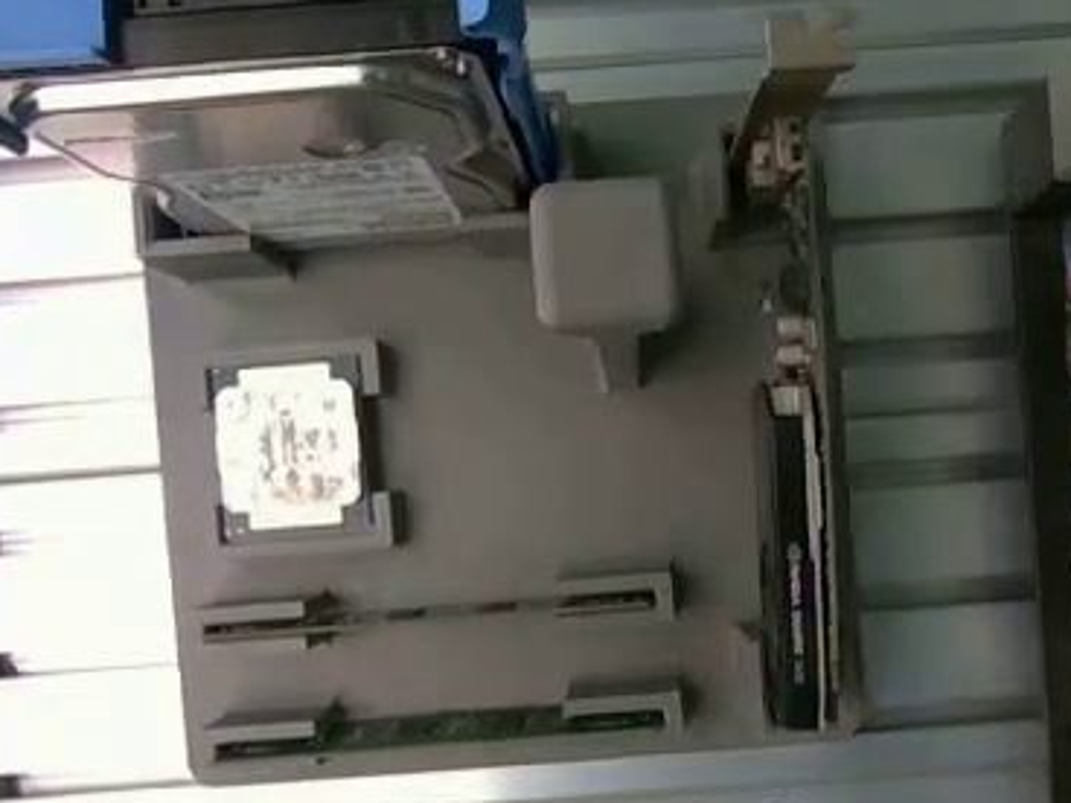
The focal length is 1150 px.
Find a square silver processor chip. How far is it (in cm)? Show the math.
Position in the image: (292, 469)
Opposite edges: (282, 365), (294, 527)
Span in pixels = sqrt((294 - 282)^2 + (527 - 365)^2) = 162 px
Physical span: about 5.0 cm
Distance from the camera = focal length * physical span / span in pixels = 1150 * 5.0 / 162 = 35.5 cm
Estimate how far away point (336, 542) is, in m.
0.35
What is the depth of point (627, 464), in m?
0.36
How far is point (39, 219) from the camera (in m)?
0.37
